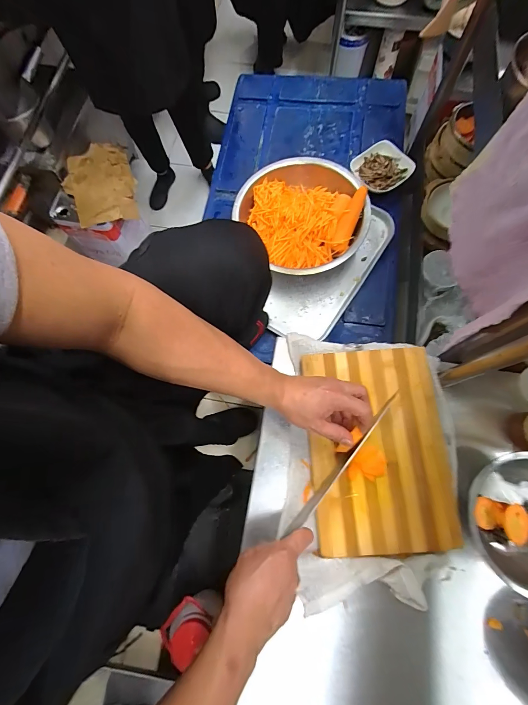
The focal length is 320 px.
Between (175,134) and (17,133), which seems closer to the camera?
(17,133)

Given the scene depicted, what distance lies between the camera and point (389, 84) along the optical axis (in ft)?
3.503

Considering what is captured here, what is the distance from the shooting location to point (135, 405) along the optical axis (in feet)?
1.330

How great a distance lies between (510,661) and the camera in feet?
1.432

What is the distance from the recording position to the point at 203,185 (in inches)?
71.32

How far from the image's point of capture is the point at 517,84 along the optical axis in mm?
583

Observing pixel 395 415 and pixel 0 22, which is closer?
pixel 395 415

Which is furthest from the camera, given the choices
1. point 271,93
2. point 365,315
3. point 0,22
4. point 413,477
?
point 0,22

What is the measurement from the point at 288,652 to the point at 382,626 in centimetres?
13.4

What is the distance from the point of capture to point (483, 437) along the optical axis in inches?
20.49

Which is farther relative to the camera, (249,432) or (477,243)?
(249,432)

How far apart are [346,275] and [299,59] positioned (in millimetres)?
1949

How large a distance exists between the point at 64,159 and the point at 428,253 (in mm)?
1468

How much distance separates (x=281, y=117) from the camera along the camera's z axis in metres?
1.089

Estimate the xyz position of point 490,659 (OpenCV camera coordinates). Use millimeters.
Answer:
(310, 419, 437)

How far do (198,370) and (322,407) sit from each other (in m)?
0.166

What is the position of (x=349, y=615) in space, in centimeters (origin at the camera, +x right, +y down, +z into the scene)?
(11.9, 36.5, 44.4)

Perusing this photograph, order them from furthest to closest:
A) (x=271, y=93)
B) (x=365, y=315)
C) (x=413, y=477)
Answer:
(x=271, y=93), (x=365, y=315), (x=413, y=477)

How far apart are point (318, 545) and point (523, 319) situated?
40.8cm

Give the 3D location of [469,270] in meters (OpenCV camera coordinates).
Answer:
(0.317, -0.127, 0.494)

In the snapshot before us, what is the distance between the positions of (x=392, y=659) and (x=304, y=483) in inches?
9.87

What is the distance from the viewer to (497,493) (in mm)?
460

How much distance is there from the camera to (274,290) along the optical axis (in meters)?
0.884
